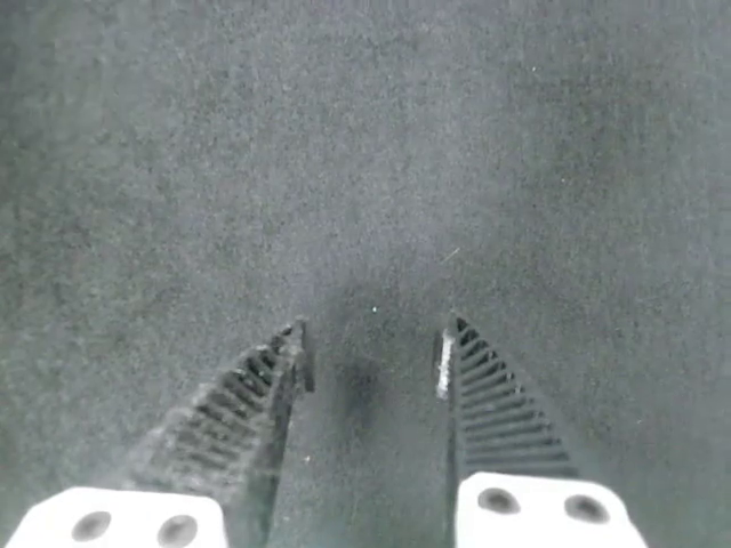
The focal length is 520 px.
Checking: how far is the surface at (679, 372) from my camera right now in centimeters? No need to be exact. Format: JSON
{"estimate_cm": 16}
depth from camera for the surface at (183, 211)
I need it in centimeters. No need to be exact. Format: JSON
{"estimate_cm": 14}
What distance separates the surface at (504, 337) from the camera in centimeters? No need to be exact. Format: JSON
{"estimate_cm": 16}
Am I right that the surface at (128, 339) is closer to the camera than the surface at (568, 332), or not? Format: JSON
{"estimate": true}
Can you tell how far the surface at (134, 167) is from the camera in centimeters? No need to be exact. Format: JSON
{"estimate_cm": 14}
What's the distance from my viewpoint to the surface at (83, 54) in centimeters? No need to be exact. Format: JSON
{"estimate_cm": 14}
